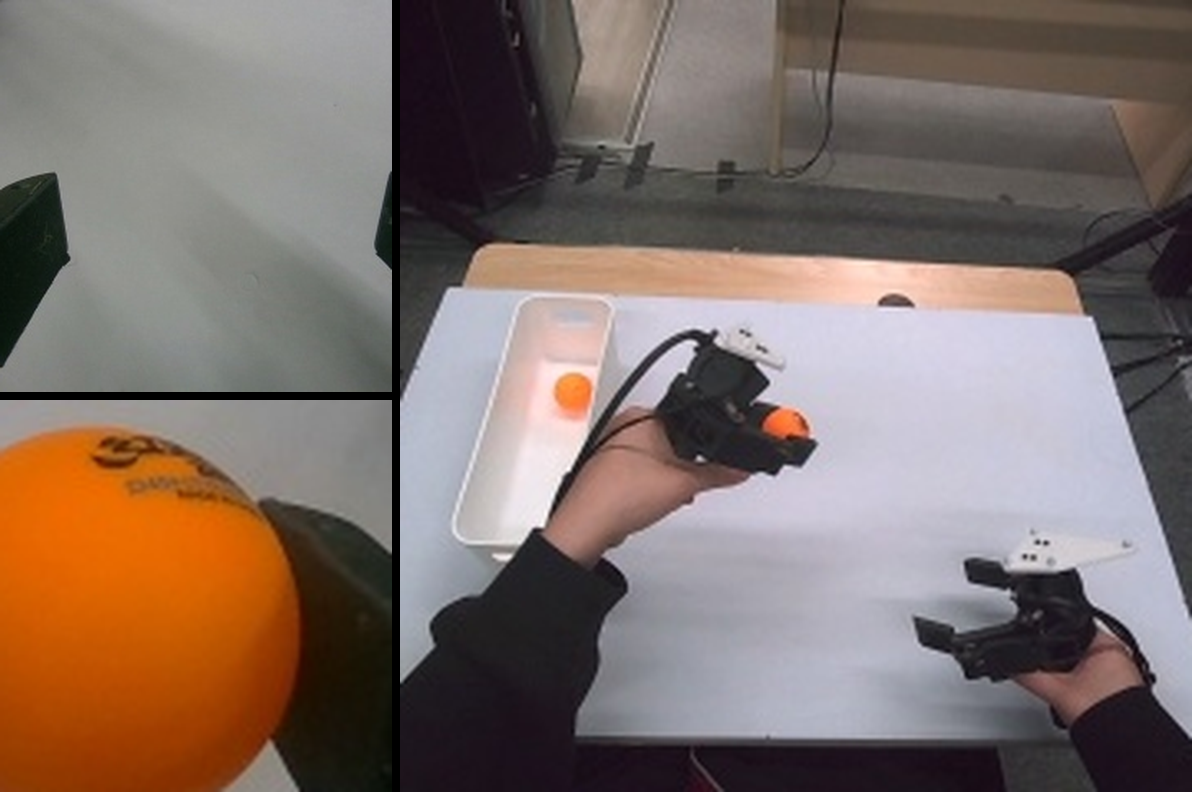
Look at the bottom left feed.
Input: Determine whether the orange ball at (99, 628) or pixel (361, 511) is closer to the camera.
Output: The orange ball at (99, 628)
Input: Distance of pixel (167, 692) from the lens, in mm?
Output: Around 80 mm
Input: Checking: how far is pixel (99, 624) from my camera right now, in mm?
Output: Around 78 mm
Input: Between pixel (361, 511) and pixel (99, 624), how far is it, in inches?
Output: Around 9.3 in
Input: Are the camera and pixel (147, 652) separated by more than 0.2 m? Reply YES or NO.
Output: NO
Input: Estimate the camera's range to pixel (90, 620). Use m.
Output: Around 0.078 m
